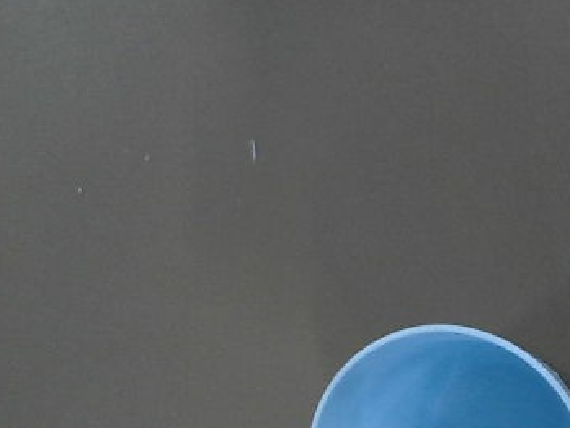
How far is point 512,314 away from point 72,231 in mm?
200

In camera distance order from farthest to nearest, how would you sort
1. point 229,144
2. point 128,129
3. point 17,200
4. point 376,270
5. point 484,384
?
1. point 17,200
2. point 128,129
3. point 229,144
4. point 376,270
5. point 484,384

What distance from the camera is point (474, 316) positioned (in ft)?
0.884

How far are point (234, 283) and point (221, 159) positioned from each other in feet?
0.173

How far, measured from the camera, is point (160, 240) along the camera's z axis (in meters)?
0.333

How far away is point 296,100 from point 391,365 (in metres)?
0.132

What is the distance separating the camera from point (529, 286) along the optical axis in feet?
0.859

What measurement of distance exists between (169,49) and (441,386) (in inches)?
7.44

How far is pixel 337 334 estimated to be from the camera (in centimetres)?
29.2

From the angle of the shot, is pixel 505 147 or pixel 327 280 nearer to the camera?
pixel 505 147

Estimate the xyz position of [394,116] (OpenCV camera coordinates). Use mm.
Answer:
(43, -38, 293)

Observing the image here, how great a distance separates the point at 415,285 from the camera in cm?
28.1

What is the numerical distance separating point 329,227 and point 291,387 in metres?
0.065

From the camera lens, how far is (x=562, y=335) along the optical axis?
255mm

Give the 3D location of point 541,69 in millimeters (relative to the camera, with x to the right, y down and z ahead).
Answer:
(93, -53, 270)

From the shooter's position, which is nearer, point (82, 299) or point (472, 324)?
point (472, 324)

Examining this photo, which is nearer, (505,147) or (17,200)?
(505,147)

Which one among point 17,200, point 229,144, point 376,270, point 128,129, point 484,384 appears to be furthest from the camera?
point 17,200

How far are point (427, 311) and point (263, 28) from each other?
13.7 centimetres

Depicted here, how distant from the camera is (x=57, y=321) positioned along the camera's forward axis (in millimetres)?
352

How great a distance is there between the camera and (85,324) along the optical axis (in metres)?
0.345

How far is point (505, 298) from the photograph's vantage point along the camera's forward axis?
0.871ft

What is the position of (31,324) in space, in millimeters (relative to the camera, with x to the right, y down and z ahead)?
(-114, 51, 358)
